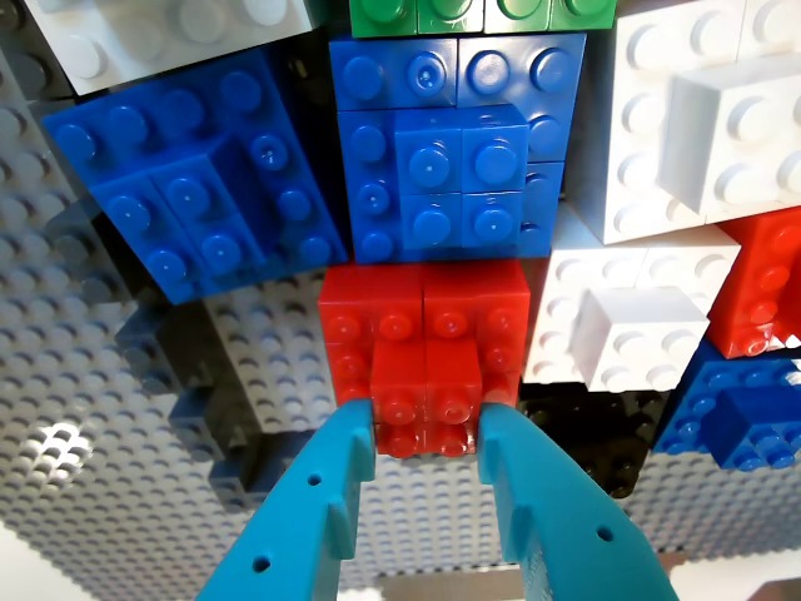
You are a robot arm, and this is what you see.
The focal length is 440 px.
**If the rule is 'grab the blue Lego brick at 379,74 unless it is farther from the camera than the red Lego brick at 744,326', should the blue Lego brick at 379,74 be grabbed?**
Yes.

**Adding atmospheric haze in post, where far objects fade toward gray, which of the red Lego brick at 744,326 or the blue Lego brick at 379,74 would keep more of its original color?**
The blue Lego brick.

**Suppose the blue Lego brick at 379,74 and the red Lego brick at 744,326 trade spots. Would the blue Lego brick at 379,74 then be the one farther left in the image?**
No.

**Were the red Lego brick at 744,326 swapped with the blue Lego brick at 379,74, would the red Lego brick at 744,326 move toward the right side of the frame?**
No.

